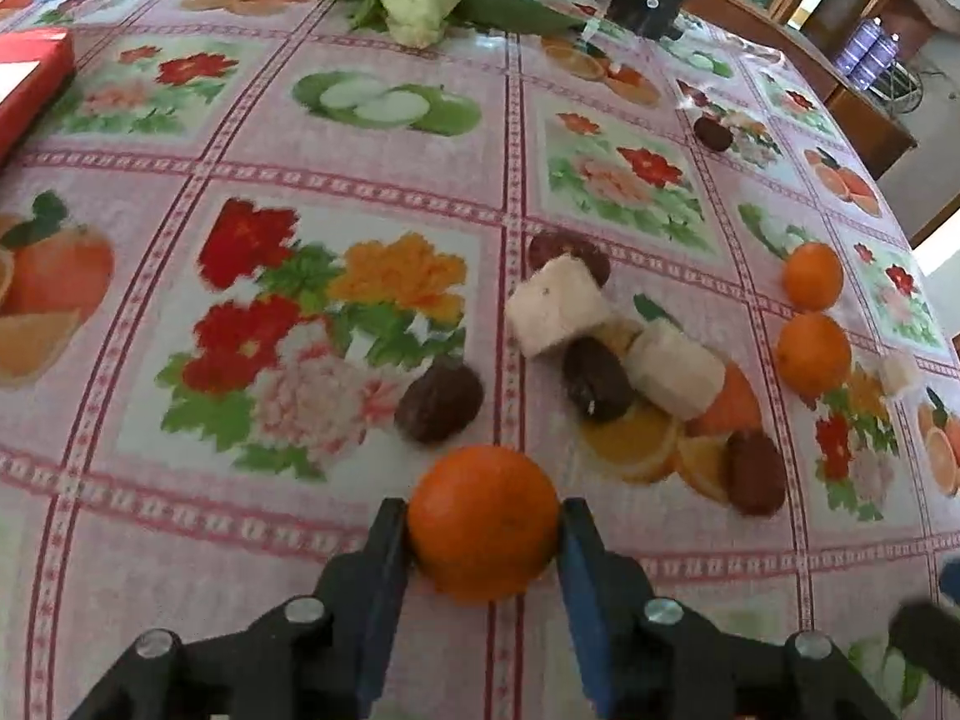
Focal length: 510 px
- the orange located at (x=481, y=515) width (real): 32 mm.
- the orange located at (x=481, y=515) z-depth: 102 mm.
